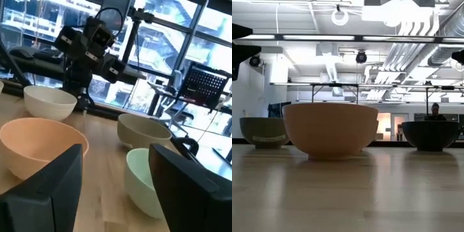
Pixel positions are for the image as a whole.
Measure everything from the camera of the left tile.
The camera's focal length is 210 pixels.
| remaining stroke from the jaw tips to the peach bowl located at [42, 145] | 27 centimeters |
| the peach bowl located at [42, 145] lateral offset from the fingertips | Left: 12 centimeters |
